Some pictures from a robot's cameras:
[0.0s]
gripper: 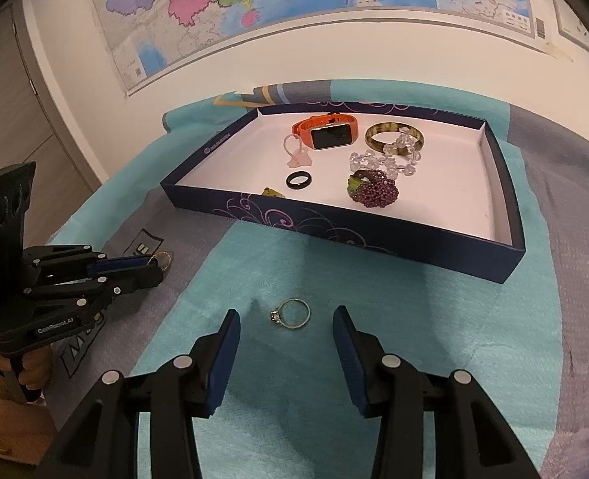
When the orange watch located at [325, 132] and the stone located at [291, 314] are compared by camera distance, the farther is the orange watch.
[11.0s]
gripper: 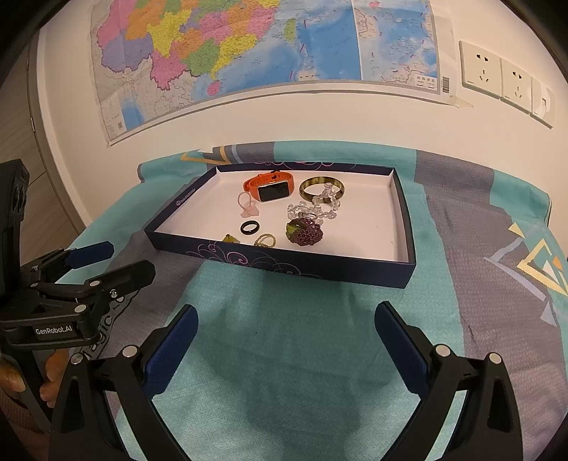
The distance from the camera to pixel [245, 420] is 106 millimetres.
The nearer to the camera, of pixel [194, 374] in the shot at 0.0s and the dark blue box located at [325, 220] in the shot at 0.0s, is pixel [194, 374] in the shot at 0.0s.
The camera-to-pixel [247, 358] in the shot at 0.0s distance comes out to 121 millimetres.
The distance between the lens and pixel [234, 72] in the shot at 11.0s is 302 millimetres.
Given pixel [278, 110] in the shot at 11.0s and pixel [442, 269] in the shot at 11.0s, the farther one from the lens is pixel [278, 110] in the shot at 11.0s.
